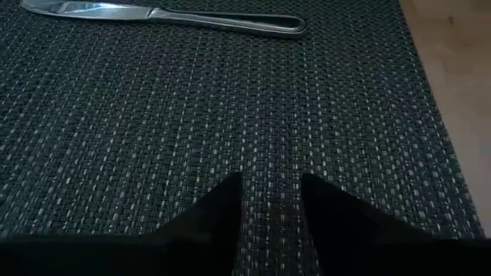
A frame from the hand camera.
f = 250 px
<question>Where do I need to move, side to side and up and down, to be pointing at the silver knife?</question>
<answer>Right 0.016 m, up 0.072 m</answer>
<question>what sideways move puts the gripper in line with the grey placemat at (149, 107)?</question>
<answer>Left 0.069 m</answer>
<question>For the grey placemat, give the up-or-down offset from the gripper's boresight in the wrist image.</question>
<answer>Up 0.024 m</answer>
